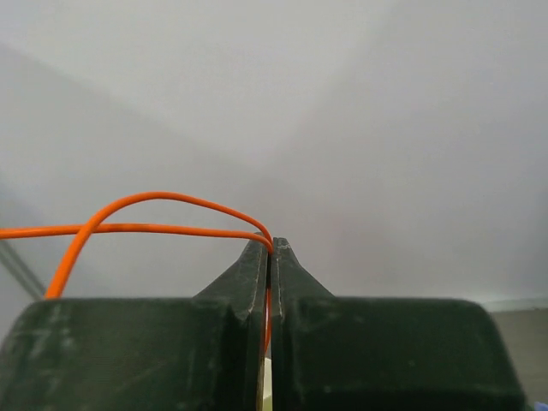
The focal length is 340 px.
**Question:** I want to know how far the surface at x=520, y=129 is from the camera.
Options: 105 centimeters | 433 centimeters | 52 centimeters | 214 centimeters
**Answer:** 52 centimeters

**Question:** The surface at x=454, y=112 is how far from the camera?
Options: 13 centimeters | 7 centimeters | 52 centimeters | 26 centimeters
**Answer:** 52 centimeters

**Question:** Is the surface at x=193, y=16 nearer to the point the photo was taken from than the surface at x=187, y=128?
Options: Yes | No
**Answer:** Yes

